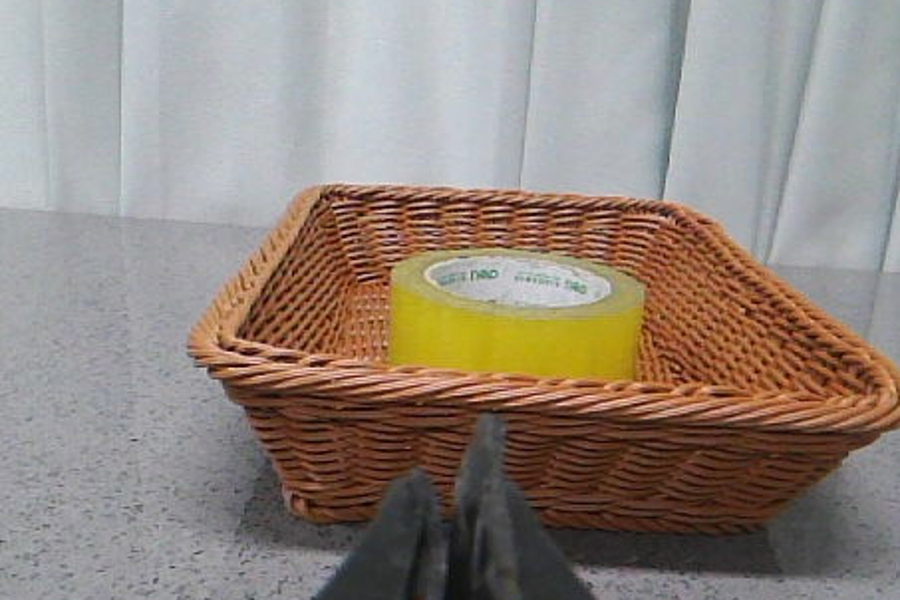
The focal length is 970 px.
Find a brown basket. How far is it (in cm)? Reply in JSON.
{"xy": [759, 416], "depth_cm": 29.8}
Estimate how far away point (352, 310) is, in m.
0.554
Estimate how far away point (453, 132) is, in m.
0.766
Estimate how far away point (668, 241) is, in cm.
59.0
